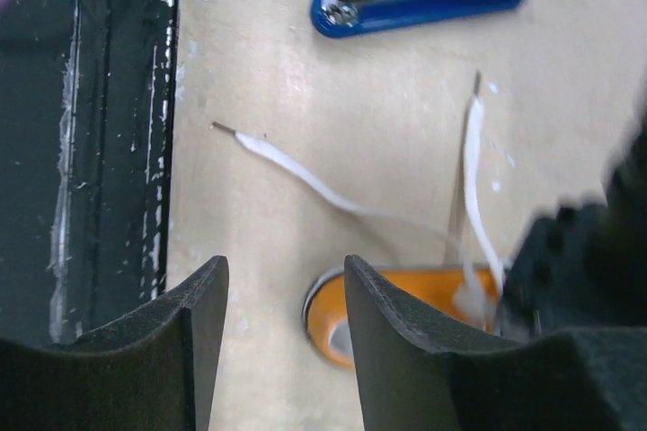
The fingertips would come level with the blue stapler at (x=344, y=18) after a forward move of 191 millimetres.
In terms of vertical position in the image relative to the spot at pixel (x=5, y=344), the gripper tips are further up.
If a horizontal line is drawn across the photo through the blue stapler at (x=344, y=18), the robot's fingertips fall below it.
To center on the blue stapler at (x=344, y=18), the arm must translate right.
